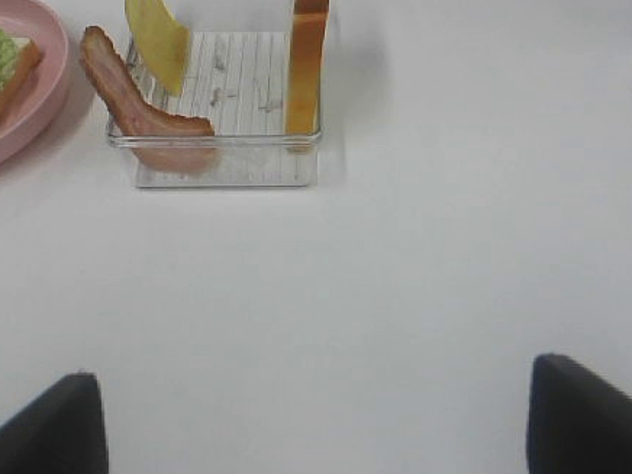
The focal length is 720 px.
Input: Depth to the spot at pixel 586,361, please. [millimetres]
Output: 391 millimetres
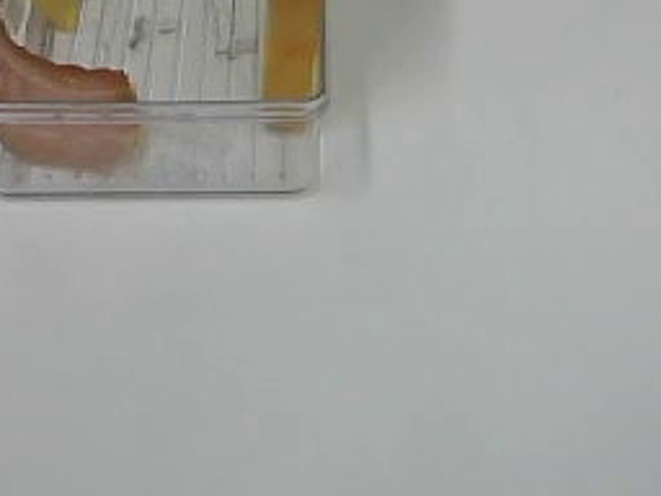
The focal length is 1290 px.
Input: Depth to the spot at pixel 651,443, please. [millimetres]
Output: 403 millimetres
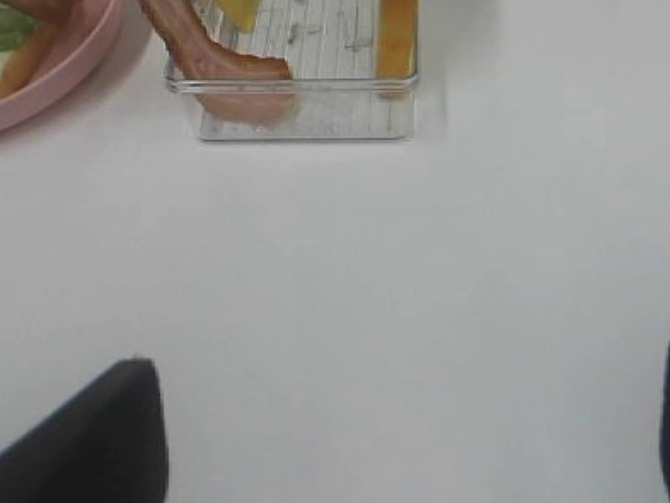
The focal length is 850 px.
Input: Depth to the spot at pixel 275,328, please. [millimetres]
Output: 404 millimetres
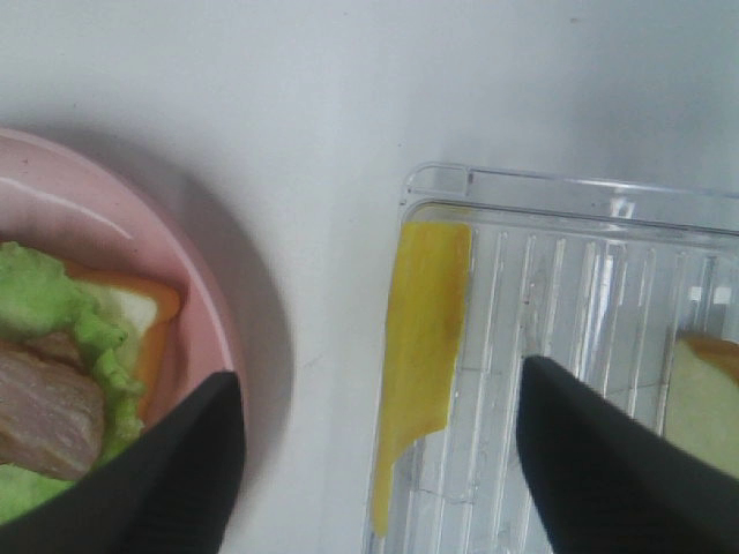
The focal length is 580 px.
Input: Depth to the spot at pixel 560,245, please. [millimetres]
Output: 221 millimetres
